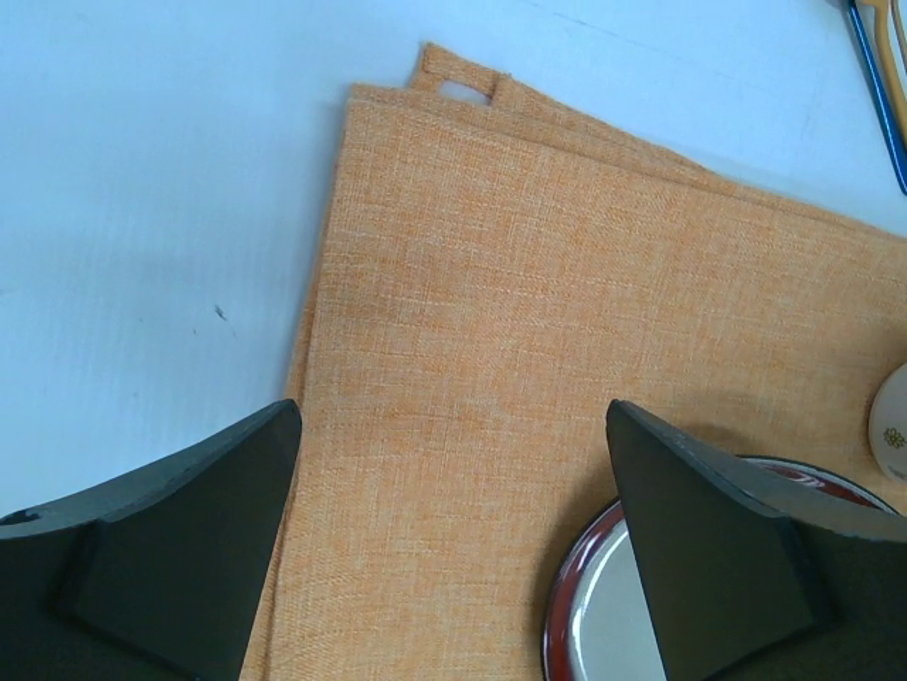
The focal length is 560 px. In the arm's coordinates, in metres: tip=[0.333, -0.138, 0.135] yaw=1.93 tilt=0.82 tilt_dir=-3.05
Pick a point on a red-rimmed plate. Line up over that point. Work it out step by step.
Red-rimmed plate: pixel (600, 637)
Going straight down, the gripper lands at: (388, 364)
Offset right in the picture ≈ 0.114 m
Offset up in the picture ≈ -0.155 m
Picture right, in the arm's axes = (cos(yaw), sin(yaw)) = (cos(1.93), sin(1.93)) = (-0.352, 0.936)
Picture up, in the arm's axes = (-sin(yaw), cos(yaw)) = (-0.936, -0.352)
Move = offset right × picture right + offset up × picture up = 0.114 × (-0.352, 0.936) + (-0.155) × (-0.936, -0.352) = (0.105, 0.161) m
Target = tip + move = (0.333, -0.138) + (0.105, 0.161) = (0.438, 0.023) m
Length of the move = √(0.105² + 0.161²) = 0.192 m
Lined up before moving (within 0.02 m)? 0.192 ≥ 0.02, so no
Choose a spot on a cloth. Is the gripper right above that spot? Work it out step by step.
Cloth: pixel (530, 266)
Going straight down, the gripper lands at: (388, 364)
Offset right in the picture ≈ 0.068 m
Offset up in the picture ≈ 0.045 m
Picture right, in the arm's axes = (cos(yaw), sin(yaw)) = (cos(1.93), sin(1.93)) = (-0.352, 0.936)
Picture up, in the arm's axes = (-sin(yaw), cos(yaw)) = (-0.936, -0.352)
Move = offset right × picture right + offset up × picture up = 0.068 × (-0.352, 0.936) + 0.045 × (-0.936, -0.352) = (-0.066, 0.048) m
Target = tip + move = (0.333, -0.138) + (-0.066, 0.048) = (0.267, -0.090) m
Length of the move = √((-0.066)² + 0.048²) = 0.082 m
Lined up (within 0.02 m)? 0.082 ≥ 0.02, so no
